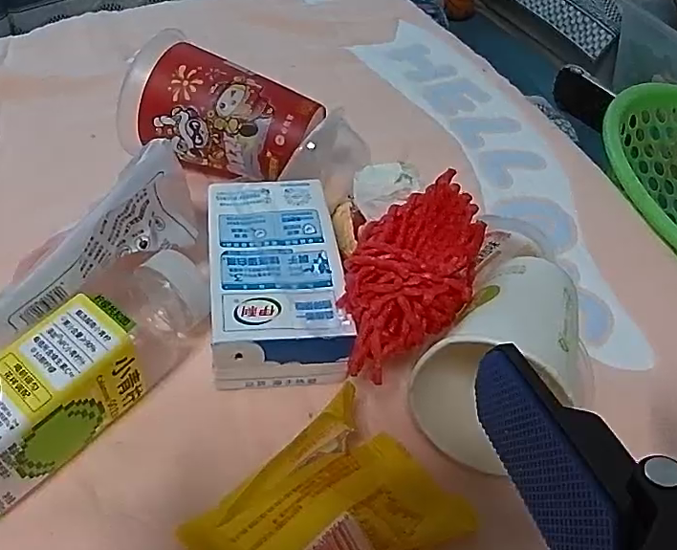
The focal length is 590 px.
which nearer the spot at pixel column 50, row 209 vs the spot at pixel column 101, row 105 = spot at pixel column 50, row 209
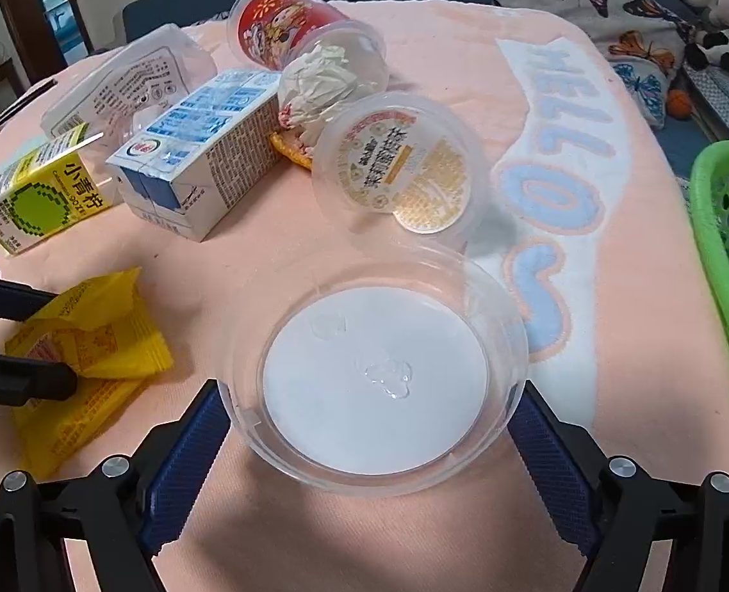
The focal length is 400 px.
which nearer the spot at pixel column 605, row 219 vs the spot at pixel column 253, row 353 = spot at pixel column 253, row 353
